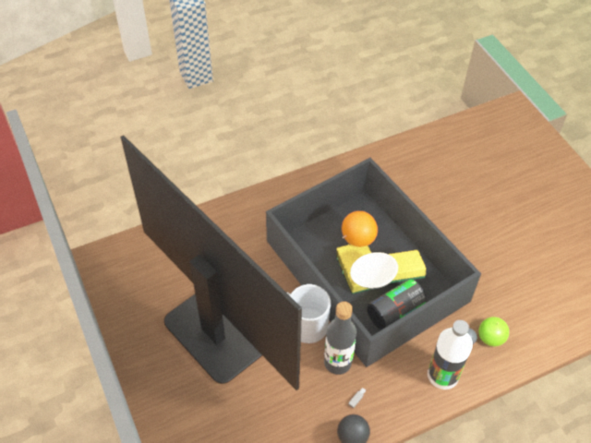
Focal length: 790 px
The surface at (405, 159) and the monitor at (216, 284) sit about 0.7 m from each other.
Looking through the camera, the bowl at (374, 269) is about 1.8 m away.
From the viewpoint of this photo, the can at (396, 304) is 1.7 m away.
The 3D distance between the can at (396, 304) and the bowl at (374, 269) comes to 0.1 m.
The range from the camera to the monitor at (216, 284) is 1.5 m.
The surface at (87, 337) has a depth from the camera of 1.2 m.
